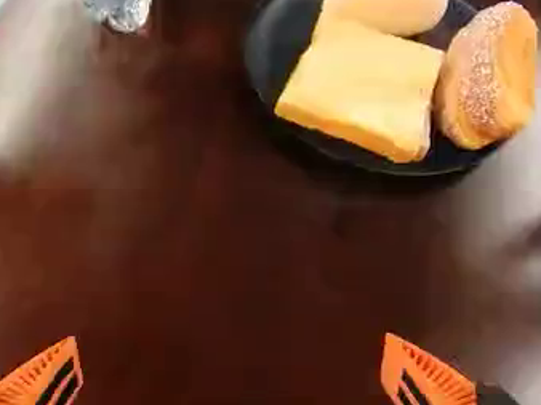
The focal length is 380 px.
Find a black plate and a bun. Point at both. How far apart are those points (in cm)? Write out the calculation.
Black plate: at (280, 31), depth ≈ 35.9 cm
Bun: at (487, 80), depth ≈ 28.2 cm
Difference in the image plane ≈ 16.5 cm
Depth difference = 35.9 − 28.2 = 7.7 cm
Distance = √(difference in the image plane² + depth difference²) = √(16.5² + 7.7²) = 18.2 cm
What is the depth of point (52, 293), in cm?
26.7
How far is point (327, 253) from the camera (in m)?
0.286
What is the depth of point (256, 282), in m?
0.276
